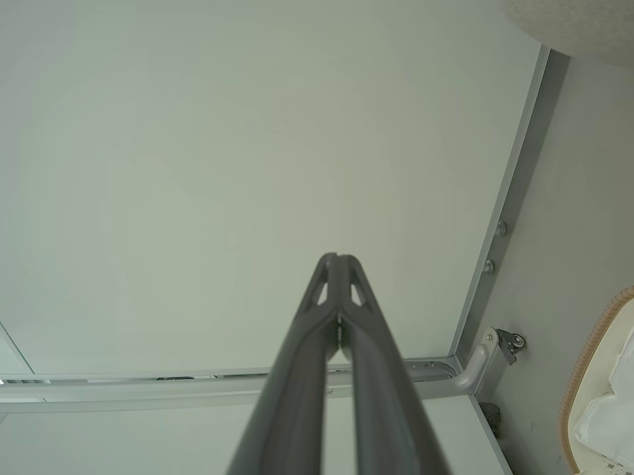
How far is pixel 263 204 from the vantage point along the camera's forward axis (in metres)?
0.658

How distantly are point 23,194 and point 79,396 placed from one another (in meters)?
0.507

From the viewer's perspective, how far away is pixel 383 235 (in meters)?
0.708

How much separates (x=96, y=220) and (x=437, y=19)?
2.358 ft

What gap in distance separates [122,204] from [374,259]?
532mm

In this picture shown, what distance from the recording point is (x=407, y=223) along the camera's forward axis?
27.42 inches

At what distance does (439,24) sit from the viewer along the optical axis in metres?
0.513

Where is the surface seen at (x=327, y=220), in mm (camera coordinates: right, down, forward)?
(22, -35, 685)

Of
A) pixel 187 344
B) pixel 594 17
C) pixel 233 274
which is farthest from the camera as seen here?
pixel 187 344

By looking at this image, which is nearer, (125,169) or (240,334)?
(125,169)

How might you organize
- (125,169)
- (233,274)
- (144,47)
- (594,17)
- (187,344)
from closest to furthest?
(594,17) < (144,47) < (125,169) < (233,274) < (187,344)

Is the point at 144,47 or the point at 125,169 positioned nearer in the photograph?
the point at 144,47

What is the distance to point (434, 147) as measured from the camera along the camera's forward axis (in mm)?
614

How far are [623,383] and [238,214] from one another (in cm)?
65.0

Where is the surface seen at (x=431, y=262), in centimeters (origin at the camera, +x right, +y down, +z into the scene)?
(26.9, 5.9, 75.1)

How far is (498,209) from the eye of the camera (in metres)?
0.687

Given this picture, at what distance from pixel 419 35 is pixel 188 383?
36.22 inches

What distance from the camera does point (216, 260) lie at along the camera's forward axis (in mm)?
710

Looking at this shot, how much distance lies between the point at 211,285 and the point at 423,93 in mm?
591

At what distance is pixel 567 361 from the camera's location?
1.907 feet

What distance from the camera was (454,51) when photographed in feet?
1.750

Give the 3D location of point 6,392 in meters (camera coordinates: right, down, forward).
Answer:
(-0.758, 0.378, 0.775)

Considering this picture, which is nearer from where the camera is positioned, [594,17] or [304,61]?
[594,17]
